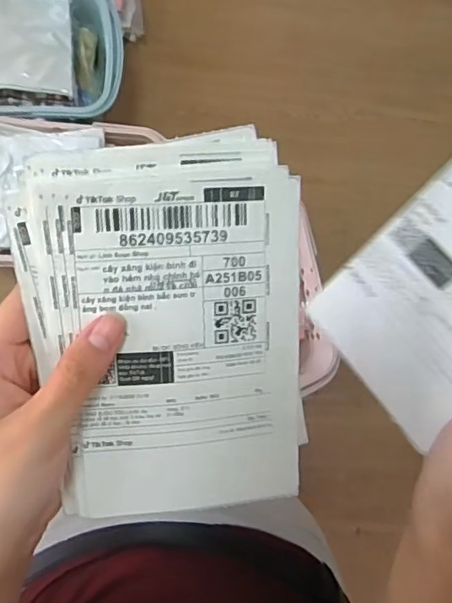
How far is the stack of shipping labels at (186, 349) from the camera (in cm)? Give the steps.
Opposite edges: (168, 140), (166, 513)
Actual span ≈ 16.5 cm
Span in the image = √((168 - 166)² + (513 - 140)²) = 373 px
Focal length ≈ 540 px
Depth = focal length × actual span / span in the image = 540 × 16.5 / 373 = 23.9 cm
